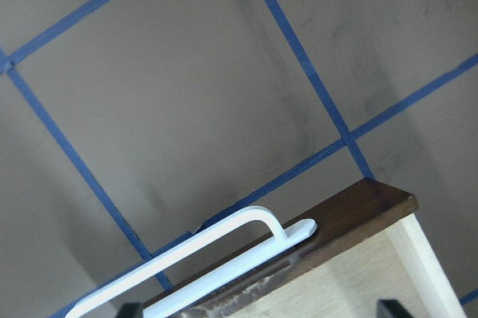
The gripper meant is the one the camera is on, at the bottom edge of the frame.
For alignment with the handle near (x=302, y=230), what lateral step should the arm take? Right by 3.7 centimetres
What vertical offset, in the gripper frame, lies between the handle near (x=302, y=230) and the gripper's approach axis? Up by 1.0 centimetres
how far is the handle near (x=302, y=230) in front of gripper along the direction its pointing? 9.4 centimetres
